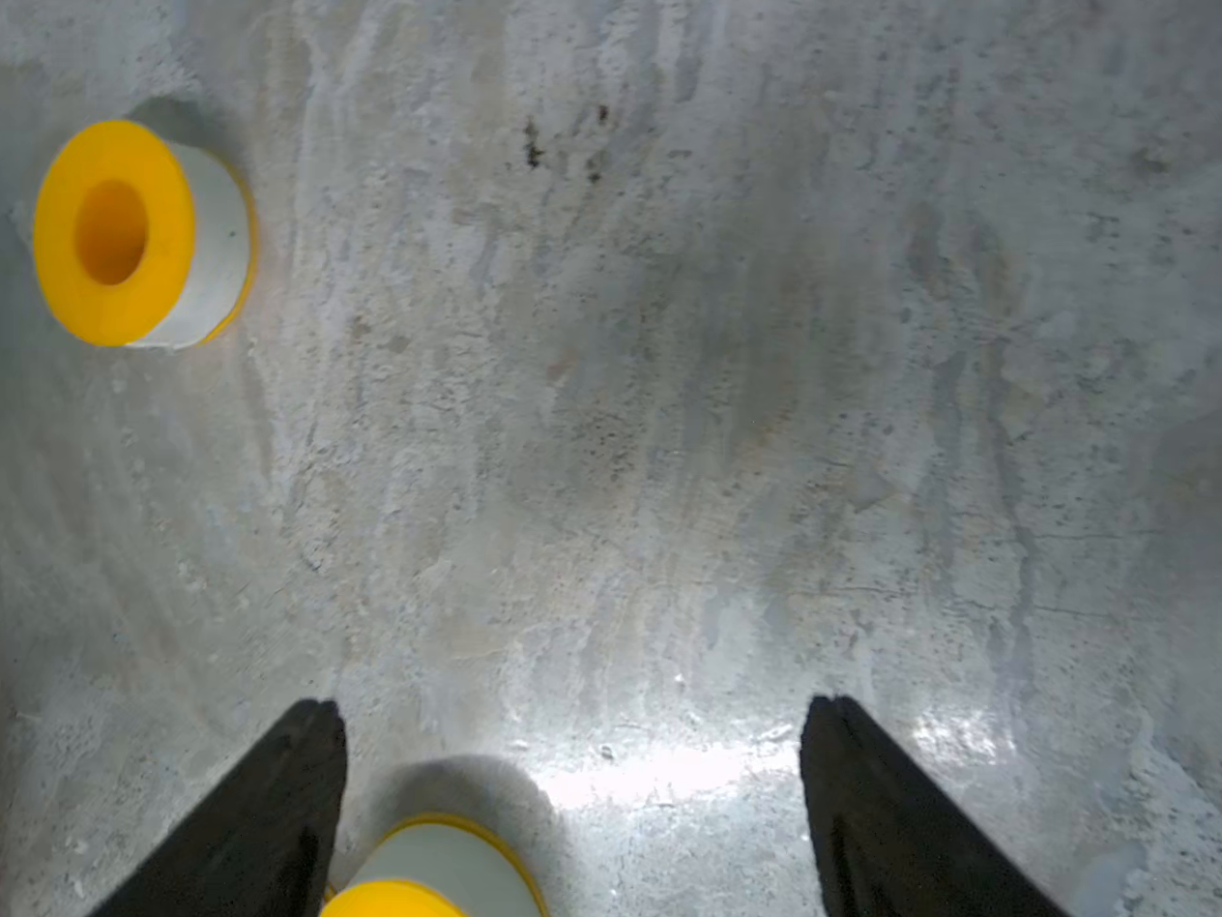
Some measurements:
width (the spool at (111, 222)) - 6.0 centimeters.
